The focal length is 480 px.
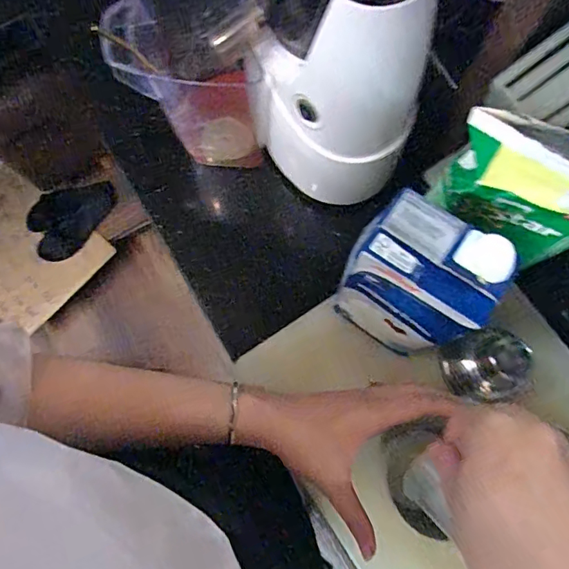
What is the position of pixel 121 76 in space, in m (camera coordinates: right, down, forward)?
(-0.150, -0.191, 0.437)

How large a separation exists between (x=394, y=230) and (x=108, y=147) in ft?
1.229

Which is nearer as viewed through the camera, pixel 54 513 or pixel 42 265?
pixel 54 513

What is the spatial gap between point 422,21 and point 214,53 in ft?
0.575

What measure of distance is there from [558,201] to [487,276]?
0.085 metres

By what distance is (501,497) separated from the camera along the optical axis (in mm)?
224

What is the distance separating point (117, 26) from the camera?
0.447 meters

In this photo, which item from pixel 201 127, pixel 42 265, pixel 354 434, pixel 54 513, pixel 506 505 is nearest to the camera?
pixel 54 513

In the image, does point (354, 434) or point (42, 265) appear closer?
point (354, 434)

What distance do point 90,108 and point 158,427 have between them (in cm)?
32.3

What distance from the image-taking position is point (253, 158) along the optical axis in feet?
1.833

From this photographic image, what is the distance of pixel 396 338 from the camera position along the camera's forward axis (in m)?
0.445

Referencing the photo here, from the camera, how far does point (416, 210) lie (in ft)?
1.057

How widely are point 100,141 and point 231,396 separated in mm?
336

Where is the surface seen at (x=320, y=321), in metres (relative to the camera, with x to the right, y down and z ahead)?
(0.037, 0.039, 0.497)

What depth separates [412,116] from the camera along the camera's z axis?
0.433 metres

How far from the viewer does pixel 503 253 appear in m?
0.306

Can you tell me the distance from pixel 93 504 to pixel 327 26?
0.316 meters

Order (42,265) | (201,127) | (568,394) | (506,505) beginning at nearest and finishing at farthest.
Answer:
(506,505) → (568,394) → (201,127) → (42,265)

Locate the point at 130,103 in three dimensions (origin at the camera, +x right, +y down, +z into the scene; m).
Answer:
(-0.153, -0.179, 0.474)

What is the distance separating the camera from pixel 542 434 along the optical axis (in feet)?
0.794

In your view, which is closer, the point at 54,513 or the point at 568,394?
the point at 54,513

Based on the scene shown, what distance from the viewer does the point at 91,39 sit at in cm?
40.5
